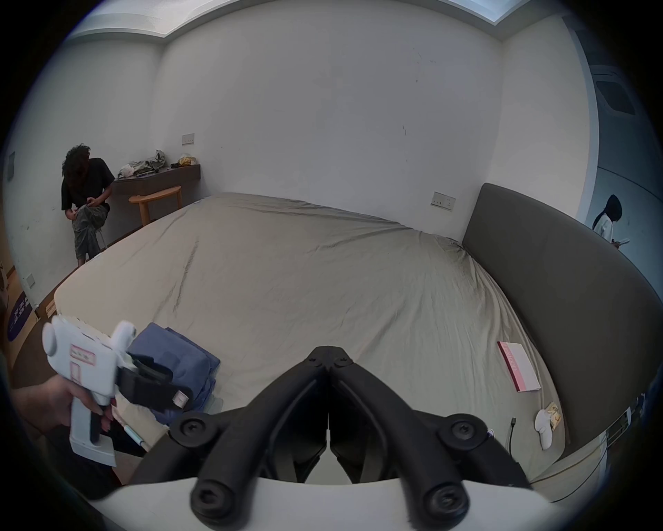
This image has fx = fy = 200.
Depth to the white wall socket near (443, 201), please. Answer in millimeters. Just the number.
1203
